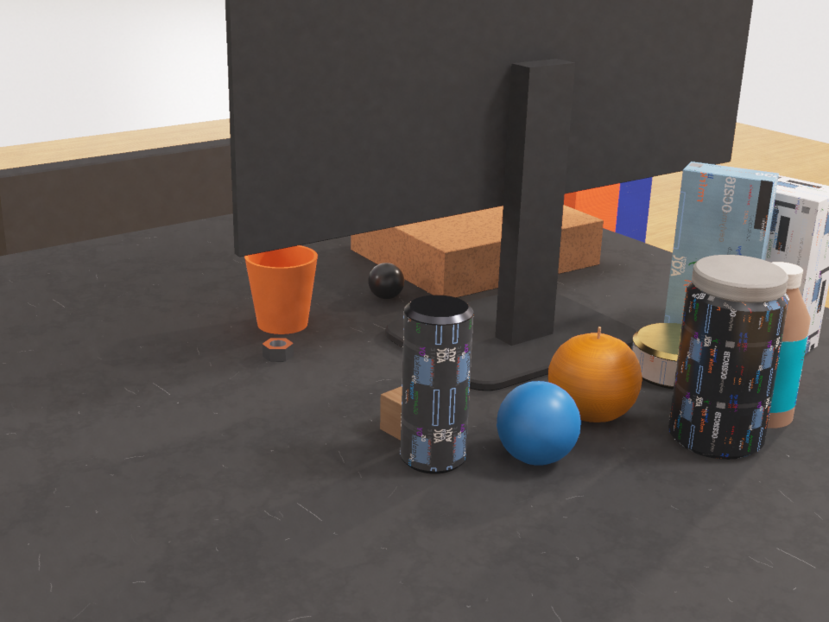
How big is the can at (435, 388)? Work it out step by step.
Real size ~ 14.0 cm
Endpoints: (434, 473), (438, 295)
Size in pixels = sqrt((438 - 434)**2 + (473 - 295)**2) = 178 px
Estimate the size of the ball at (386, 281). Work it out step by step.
Real size ~ 3.8 cm
Endpoints: (386, 263), (386, 298)
Size in pixels = 298 - 263 = 35 px
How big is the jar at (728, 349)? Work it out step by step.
Real size ~ 16.6 cm
Endpoints: (710, 457), (744, 256)
Size in pixels = sqrt((744 - 710)**2 + (457 - 256)**2) = 204 px
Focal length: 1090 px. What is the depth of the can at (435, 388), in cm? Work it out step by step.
Depth = focal length * real size / size in pixels = 1090 * 14.0 / 178 = 85.7 cm
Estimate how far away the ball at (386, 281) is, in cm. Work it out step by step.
Depth = focal length * real size / size in pixels = 1090 * 3.8 / 35 = 118.3 cm
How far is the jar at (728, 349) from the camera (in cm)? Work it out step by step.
Depth = focal length * real size / size in pixels = 1090 * 16.6 / 204 = 88.7 cm
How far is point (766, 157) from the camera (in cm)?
541.7
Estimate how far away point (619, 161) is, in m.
1.113
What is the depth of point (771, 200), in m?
1.011
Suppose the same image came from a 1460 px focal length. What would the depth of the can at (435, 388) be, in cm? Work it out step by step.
Depth = focal length * real size / size in pixels = 1460 * 14.0 / 178 = 114.8 cm
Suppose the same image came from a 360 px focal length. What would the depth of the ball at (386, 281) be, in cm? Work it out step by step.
Depth = focal length * real size / size in pixels = 360 * 3.8 / 35 = 39.1 cm
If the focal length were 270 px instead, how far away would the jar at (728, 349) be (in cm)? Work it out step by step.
Depth = focal length * real size / size in pixels = 270 * 16.6 / 204 = 22.0 cm
